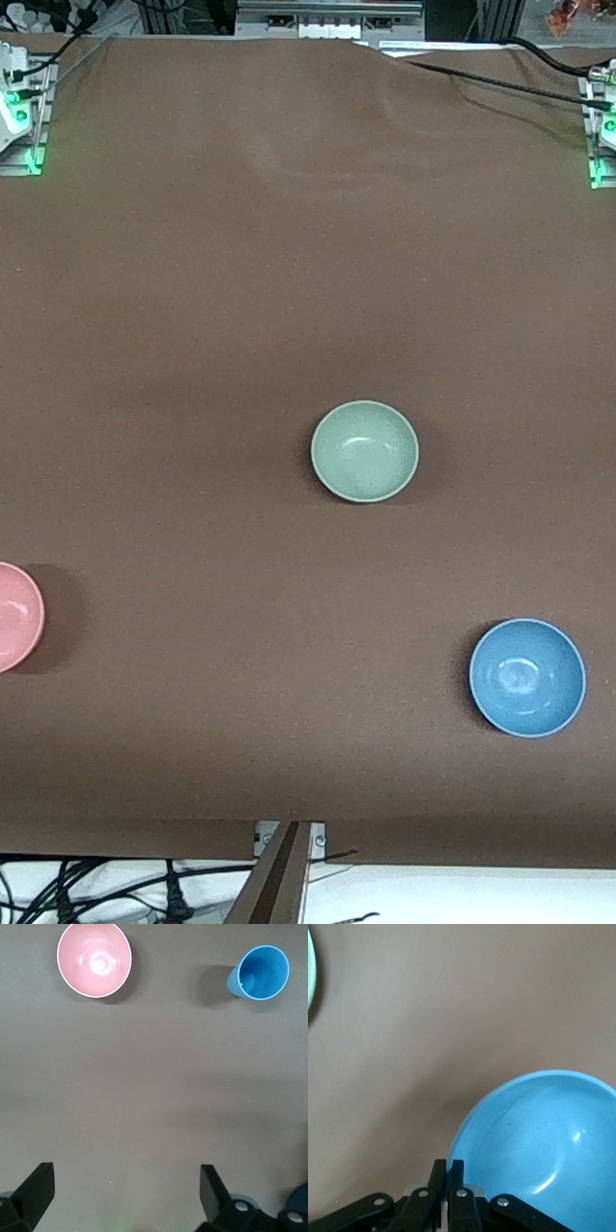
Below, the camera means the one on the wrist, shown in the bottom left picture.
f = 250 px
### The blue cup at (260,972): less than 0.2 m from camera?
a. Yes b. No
b

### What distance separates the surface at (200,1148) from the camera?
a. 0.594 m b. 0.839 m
a

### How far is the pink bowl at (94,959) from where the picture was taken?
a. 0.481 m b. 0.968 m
a

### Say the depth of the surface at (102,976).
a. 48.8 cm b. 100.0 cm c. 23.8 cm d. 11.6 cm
a

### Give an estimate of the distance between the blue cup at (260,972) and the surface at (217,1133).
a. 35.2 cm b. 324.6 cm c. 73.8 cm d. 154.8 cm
a

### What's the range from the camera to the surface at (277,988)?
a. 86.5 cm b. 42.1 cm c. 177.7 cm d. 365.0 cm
b

